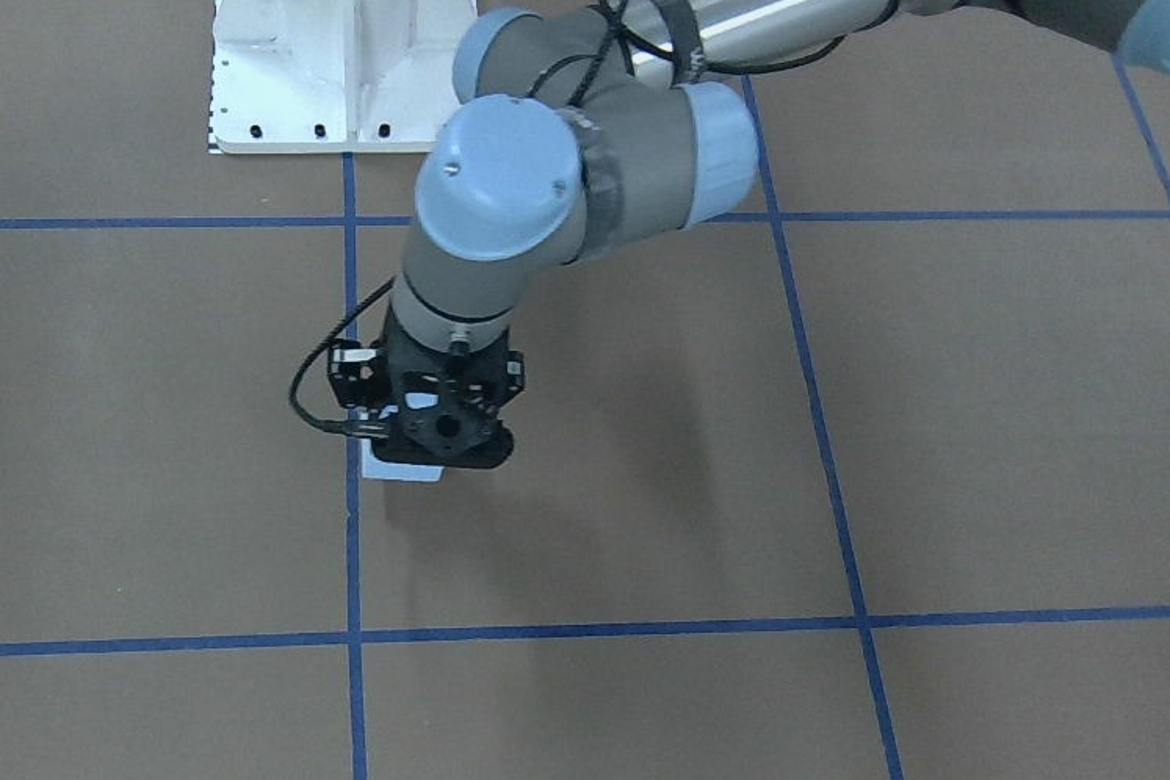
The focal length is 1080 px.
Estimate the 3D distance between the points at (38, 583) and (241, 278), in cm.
32.3
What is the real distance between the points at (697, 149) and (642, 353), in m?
0.39
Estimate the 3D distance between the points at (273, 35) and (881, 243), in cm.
61.3
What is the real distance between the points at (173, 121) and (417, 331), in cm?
52.8
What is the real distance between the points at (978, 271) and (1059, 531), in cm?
26.4
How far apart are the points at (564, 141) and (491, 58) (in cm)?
16.8
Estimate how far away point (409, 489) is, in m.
0.88
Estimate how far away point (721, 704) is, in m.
0.83
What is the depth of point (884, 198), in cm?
103.6
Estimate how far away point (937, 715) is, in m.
0.83
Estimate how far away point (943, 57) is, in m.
1.12
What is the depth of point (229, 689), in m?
0.81
